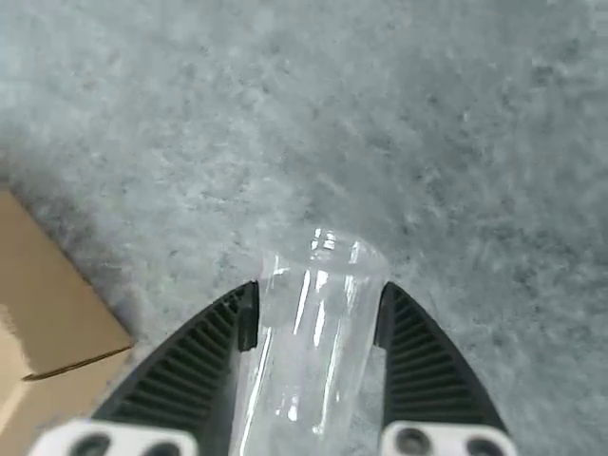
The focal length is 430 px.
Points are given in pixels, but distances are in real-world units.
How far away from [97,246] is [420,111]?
0.627ft

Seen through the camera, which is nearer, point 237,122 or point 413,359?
point 413,359

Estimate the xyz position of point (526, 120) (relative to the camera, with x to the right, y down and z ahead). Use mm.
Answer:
(83, -42, 168)

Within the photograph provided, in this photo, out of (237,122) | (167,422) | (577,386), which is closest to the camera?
(167,422)

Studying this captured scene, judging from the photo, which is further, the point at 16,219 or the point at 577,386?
the point at 16,219

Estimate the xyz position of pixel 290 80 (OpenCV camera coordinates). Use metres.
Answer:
(-0.011, -0.072, 0.209)

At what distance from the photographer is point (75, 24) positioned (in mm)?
273

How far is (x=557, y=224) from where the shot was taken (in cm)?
16.1

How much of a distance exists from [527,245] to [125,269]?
19.9 cm

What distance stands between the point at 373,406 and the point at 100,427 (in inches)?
4.43

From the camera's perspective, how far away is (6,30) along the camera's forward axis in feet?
0.993

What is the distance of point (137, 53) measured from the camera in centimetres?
25.0

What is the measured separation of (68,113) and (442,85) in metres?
0.224

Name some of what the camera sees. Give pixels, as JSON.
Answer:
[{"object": "clear bottle", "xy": [313, 332]}]

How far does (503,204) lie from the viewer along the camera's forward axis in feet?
0.550

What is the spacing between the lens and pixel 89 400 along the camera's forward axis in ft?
0.712

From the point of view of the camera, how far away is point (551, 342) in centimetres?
15.8

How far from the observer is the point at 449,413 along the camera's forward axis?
0.274ft
